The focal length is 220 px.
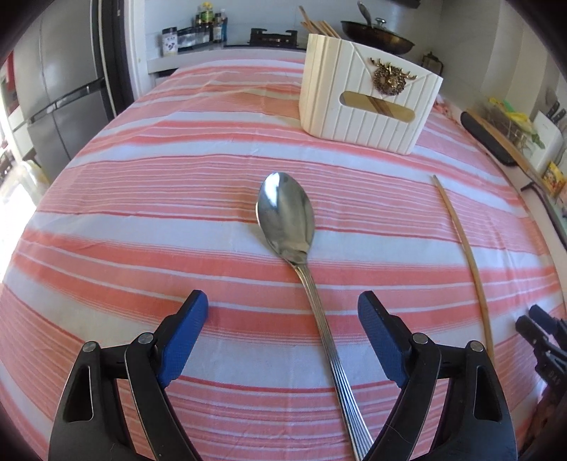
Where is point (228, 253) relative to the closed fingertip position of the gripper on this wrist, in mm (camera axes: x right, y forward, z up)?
(-34, 7, 23)

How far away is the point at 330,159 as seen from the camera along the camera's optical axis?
211mm

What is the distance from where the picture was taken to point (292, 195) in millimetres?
149

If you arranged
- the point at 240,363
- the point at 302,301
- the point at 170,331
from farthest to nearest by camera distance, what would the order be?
the point at 302,301
the point at 240,363
the point at 170,331

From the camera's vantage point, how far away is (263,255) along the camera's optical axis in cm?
14.0

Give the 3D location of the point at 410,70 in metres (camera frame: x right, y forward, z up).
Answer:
(0.137, 0.151, 0.173)

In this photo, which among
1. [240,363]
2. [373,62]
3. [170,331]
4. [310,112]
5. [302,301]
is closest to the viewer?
[170,331]

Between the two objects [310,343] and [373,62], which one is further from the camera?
[373,62]

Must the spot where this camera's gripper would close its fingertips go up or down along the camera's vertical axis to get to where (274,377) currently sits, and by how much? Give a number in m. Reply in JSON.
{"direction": "down", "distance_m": 0.039}

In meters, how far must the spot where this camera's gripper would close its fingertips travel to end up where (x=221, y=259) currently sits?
0.04

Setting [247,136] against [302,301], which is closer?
[302,301]

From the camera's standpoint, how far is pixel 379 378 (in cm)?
9.6

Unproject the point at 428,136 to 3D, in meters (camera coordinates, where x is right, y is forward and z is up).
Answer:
(0.273, 0.308, 0.182)

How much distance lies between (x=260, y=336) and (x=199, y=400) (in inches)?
2.00

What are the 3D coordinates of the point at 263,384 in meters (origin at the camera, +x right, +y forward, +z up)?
(-0.009, 0.093, -0.077)

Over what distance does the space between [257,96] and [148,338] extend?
14.19 inches

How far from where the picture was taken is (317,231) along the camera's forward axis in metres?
0.15

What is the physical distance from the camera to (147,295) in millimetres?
114

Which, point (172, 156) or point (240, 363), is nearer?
point (240, 363)

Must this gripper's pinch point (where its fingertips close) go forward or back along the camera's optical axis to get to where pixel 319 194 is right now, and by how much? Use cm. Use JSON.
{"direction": "forward", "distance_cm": 4.7}

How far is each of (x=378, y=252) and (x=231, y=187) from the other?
0.414 ft

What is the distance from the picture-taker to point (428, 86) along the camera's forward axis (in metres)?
0.16

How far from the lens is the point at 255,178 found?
183 mm

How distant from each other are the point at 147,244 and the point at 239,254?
0.225 feet

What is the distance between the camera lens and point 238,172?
0.19 metres

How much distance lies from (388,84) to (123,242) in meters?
0.29

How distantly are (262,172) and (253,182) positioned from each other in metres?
0.01
